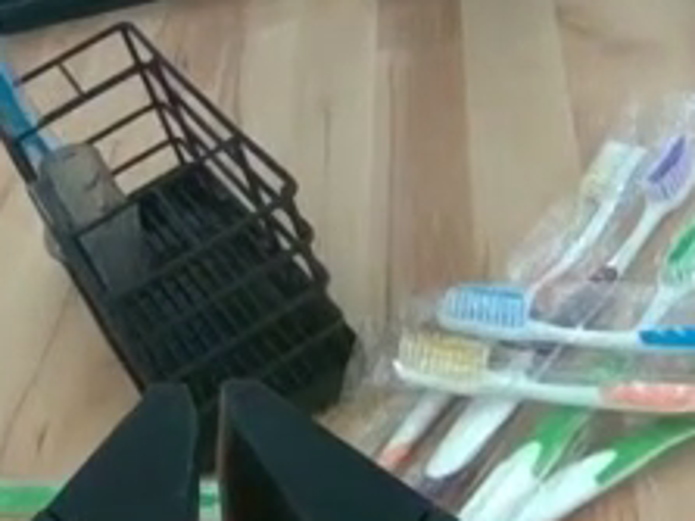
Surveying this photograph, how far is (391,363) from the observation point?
1.285ft

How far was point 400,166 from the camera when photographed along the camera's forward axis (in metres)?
0.47

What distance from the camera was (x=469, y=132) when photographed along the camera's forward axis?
0.48m

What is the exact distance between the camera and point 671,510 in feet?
1.11

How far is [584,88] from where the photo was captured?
1.586ft

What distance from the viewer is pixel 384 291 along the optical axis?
425 mm

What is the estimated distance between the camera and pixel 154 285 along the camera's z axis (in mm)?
373

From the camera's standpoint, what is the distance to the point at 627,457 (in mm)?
345

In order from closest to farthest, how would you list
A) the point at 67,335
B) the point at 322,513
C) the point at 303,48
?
the point at 322,513 → the point at 67,335 → the point at 303,48

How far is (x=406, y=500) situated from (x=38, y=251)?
442 millimetres

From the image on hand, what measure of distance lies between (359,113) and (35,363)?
0.654 feet

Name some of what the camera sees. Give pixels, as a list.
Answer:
- black wire-mesh holder (176, 241)

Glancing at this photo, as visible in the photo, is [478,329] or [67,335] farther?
[67,335]

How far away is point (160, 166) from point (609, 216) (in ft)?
0.71

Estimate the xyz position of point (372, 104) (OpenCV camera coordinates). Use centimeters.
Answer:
(1.0, -7.7, 51.0)

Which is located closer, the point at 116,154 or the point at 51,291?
the point at 51,291

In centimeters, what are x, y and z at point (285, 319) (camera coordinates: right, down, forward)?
(-2.4, 2.2, 38.0)

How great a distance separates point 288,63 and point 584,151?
17.1 cm
